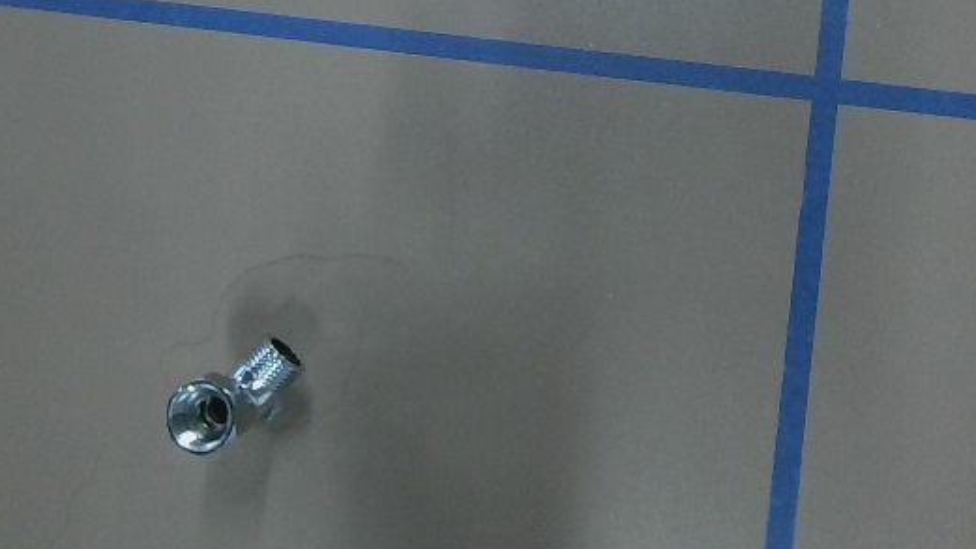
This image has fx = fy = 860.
1. Planning a pinch grasp on the shiny pipe fitting: how wide is it?
2.1 cm
2. Measure longest side of the shiny pipe fitting.
4.9 cm
